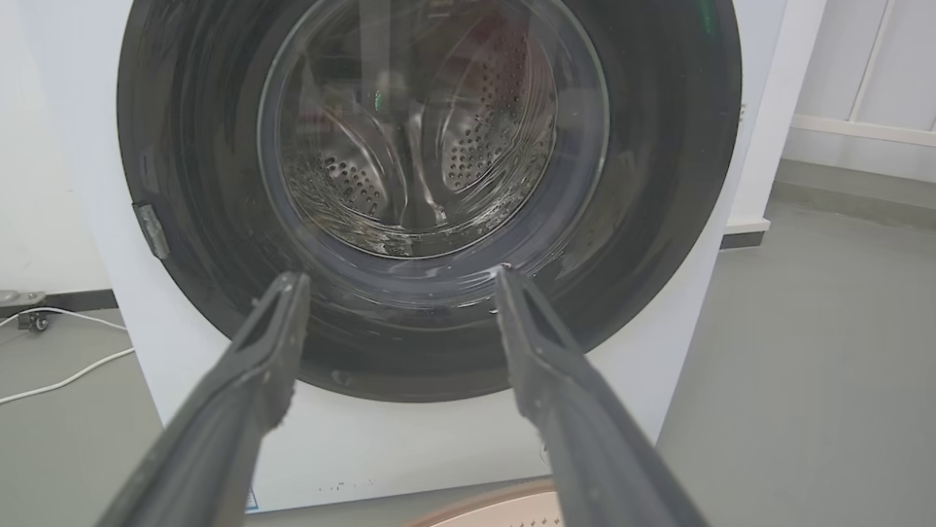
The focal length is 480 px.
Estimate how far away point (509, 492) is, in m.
0.490
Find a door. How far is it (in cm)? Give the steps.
Position in the image: (201, 161)
Edges: (122, 160), (729, 160)
Size in the image = 729 - 122 = 607 px
True size ≈ 49.3 cm
Distance = focal length · true size / size in the image = 480 · 49.3 / 607 = 39.0 cm
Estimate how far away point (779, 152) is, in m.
1.124
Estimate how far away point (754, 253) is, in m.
1.208
